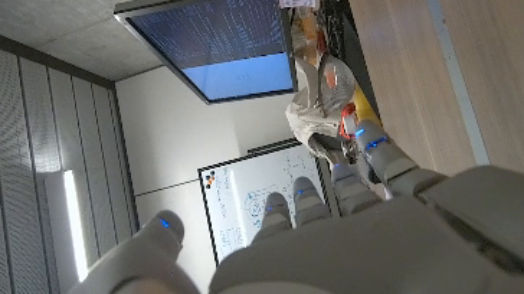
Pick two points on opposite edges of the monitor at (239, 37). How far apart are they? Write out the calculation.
Physical size ≈ 36.1 cm
Endpoints: (152, 50), (288, 31)
Size in pixels = √((288 - 152)² + (50 - 31)²) = 137 px
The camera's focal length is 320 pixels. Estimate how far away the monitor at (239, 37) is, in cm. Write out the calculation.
Depth = focal length × physical size / size in pixels = 320 × 36.1 / 137 = 84.3 cm
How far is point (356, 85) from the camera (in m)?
0.700
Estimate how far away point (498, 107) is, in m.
0.202
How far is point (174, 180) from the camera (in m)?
2.470
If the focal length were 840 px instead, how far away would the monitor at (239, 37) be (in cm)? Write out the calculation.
Depth = focal length × physical size / size in pixels = 840 × 36.1 / 137 = 221.3 cm
